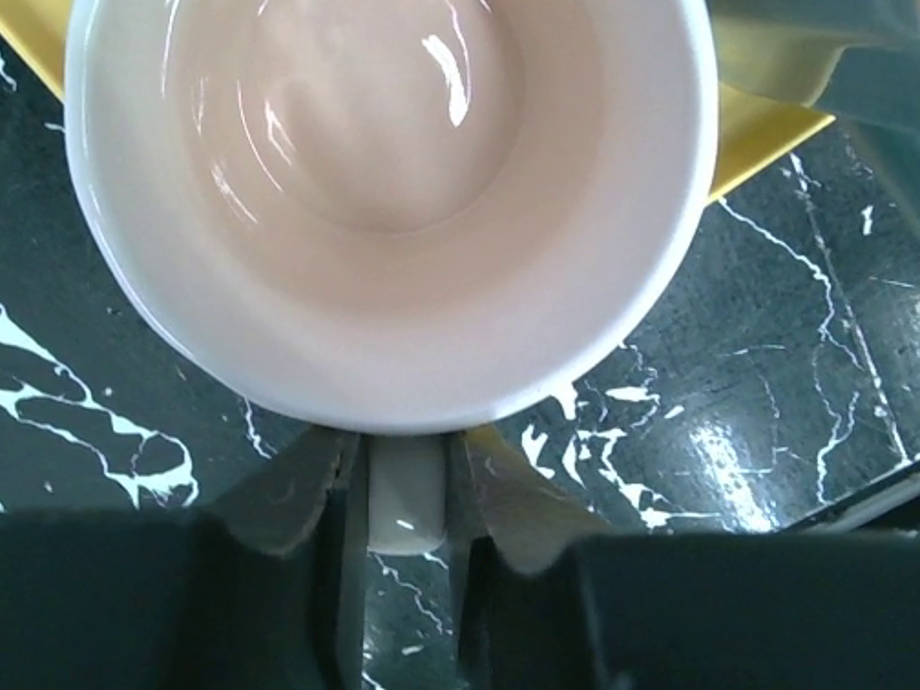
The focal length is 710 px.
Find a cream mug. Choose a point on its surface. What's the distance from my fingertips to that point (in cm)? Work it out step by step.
Where the fingertips would meet: at (413, 400), depth ≈ 14.9 cm
Cream mug: at (486, 309), depth ≈ 11.9 cm
Ahead = object depth - fingertip depth = 11.9 - 14.9 = -3.0 cm
Right of the fingertips ≈ 1.3 cm
Down from the fingertips ≈ -1.9 cm
Distance = √(ahead² + right² + down²) = √((-3.0)² + 1.3² + (-1.9)²) = 3.8 cm
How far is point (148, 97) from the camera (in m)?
0.100
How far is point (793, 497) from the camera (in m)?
0.236
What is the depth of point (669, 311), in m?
0.207
